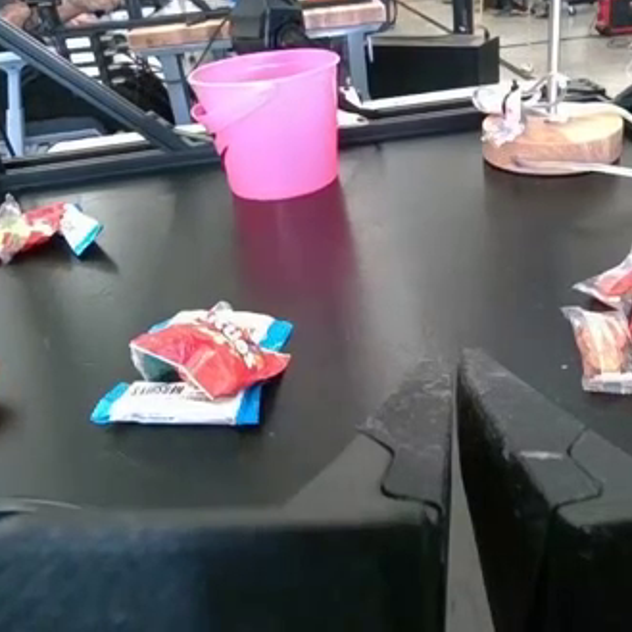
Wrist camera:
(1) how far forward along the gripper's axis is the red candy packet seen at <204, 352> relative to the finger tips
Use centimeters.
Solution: 21.1cm
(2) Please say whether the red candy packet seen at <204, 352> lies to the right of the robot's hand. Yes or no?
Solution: no
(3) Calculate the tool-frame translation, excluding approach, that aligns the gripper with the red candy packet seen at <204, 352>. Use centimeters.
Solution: left: 11.1cm and down: 10.1cm
